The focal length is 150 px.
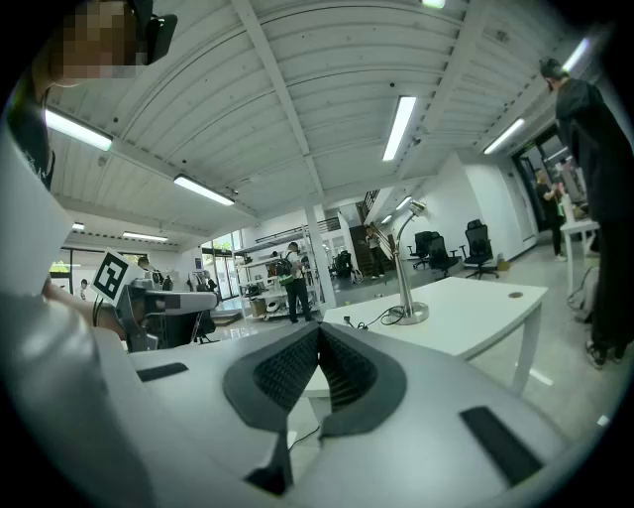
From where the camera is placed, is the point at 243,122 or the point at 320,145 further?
the point at 320,145

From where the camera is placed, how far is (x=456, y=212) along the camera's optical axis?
2744 mm

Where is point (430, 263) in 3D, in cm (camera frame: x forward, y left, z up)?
(273.0, -234.0, -25.5)

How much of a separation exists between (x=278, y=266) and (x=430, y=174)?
4331mm

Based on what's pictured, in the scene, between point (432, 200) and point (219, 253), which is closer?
point (432, 200)

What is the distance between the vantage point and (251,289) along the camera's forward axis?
3479mm

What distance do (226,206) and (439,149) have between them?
4951mm

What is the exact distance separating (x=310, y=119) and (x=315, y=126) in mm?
143

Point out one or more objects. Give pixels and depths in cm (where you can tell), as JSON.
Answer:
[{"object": "white table", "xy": [476, 310]}, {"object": "silver gooseneck desk lamp", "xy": [405, 297], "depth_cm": 48.1}]

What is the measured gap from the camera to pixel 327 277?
3474 mm

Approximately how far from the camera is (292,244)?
2825mm

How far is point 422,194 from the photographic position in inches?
151.83

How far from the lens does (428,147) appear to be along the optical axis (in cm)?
224.4

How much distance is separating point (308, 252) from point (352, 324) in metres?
2.612

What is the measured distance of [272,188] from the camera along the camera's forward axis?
2987 mm

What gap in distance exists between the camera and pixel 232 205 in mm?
3007

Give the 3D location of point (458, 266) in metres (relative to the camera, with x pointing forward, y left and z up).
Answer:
(2.618, -3.089, -0.335)

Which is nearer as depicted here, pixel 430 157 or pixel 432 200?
pixel 430 157
